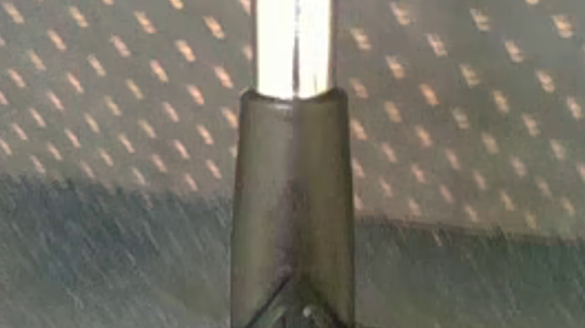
Out of point 408,291 and point 579,94, which one is the farther away?
Answer:
point 408,291
Out of point 495,138 and point 167,302, which one is the farther away?
Answer:
point 167,302
Out of point 96,229 and point 147,100, which one is the farther away?
Answer:
point 96,229
Is point 435,58 nearer than 10 cm to the camera or not? (Y/N)
Answer:
N
How far apart are point 167,302 and point 96,229 in real space, point to point, in cm?
Answer:
approx. 5.3 cm
